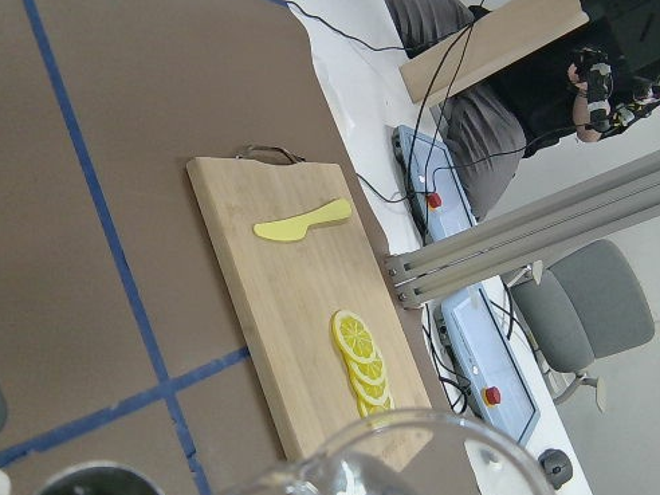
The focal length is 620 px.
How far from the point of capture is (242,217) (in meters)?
0.554

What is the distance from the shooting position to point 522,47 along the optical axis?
1.271 metres

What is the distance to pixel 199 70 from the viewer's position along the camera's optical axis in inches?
24.30

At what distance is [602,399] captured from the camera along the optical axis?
217.6cm

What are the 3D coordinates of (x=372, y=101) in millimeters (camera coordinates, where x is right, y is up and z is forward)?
(82, 285, 1199)

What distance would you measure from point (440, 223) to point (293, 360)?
685mm

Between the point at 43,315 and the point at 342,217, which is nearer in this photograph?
the point at 43,315

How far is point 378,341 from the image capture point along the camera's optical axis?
66.1 centimetres

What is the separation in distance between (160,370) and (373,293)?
0.973ft

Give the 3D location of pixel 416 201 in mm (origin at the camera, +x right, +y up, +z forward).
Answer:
(160, 84, 1136)

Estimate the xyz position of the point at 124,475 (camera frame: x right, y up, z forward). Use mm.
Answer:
(-53, -58, 163)

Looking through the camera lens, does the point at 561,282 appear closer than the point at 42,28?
No

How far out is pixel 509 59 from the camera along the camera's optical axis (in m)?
1.309

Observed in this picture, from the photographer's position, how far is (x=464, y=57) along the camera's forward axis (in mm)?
1314

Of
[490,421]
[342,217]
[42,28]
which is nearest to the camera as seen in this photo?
[42,28]

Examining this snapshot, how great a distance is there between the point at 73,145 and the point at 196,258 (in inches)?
5.01

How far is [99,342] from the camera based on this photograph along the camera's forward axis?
0.420m

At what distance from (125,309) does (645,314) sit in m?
2.210

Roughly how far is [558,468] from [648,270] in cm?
144.0

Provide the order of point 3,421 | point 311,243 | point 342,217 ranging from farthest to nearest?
point 342,217 → point 311,243 → point 3,421

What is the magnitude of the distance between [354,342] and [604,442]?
7.637ft

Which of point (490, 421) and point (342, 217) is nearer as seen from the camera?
point (342, 217)

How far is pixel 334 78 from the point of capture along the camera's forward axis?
1.097m
